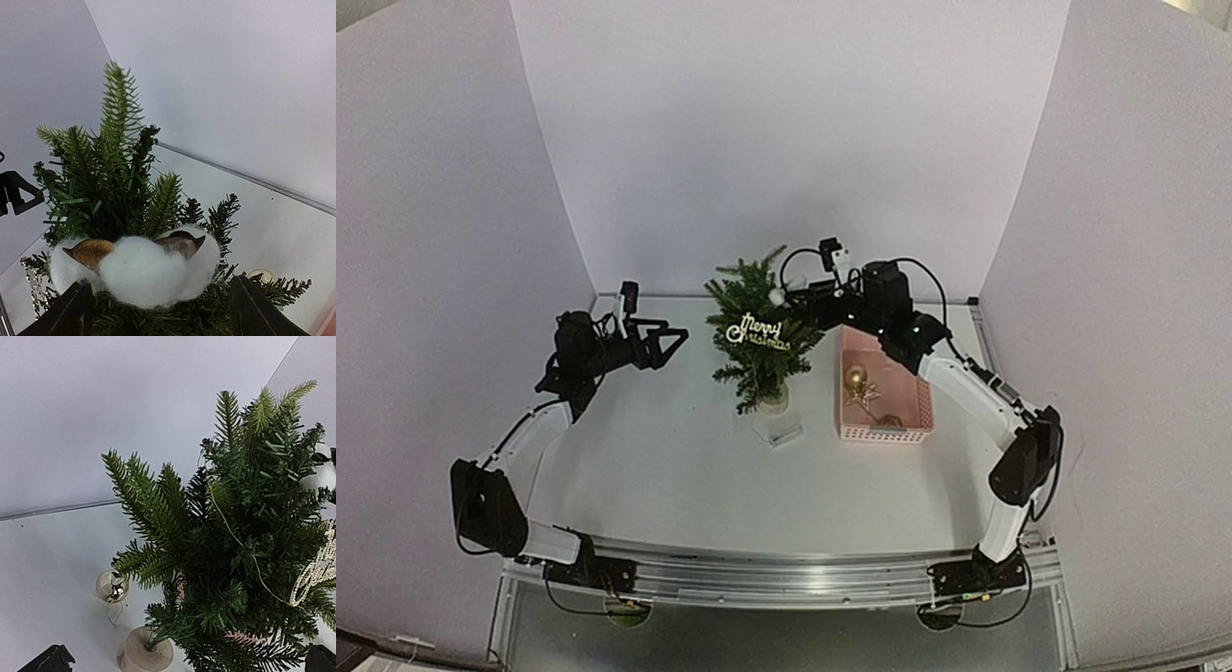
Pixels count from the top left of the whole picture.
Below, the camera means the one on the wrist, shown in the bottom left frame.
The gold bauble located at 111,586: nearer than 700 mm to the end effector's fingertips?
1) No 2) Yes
2
